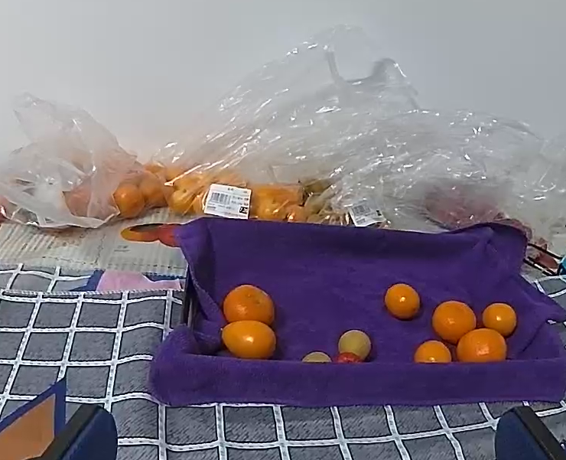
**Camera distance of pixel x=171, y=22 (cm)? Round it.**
53 centimeters

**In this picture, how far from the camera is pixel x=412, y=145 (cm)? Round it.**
52 centimeters

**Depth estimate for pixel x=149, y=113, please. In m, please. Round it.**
0.58 meters

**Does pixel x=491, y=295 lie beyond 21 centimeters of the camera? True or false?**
True

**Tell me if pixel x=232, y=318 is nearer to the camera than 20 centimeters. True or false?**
False

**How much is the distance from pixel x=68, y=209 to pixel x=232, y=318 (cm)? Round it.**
23 centimeters

